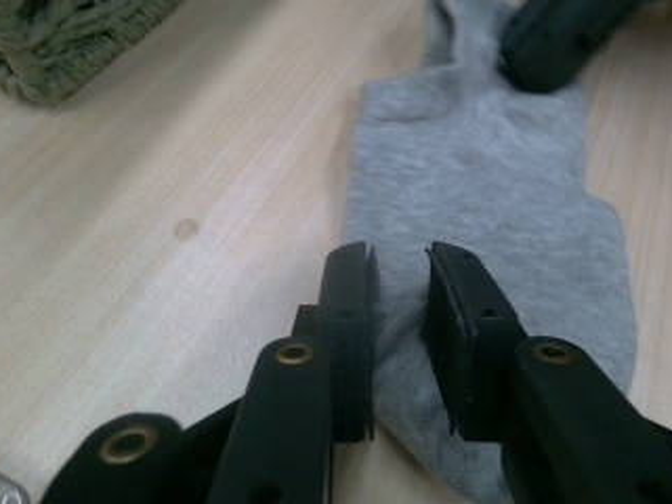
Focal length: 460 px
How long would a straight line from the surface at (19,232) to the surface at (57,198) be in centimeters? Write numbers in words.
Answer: One centimetre
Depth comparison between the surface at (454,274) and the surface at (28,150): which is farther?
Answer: The surface at (28,150)
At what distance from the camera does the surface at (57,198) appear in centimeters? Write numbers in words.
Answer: Twelve centimetres
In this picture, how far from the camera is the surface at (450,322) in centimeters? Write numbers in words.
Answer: Eight centimetres
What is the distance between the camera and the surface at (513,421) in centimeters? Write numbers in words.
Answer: Seven centimetres
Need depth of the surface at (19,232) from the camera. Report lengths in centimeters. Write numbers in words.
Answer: Eleven centimetres
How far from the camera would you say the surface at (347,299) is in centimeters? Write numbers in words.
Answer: Eight centimetres
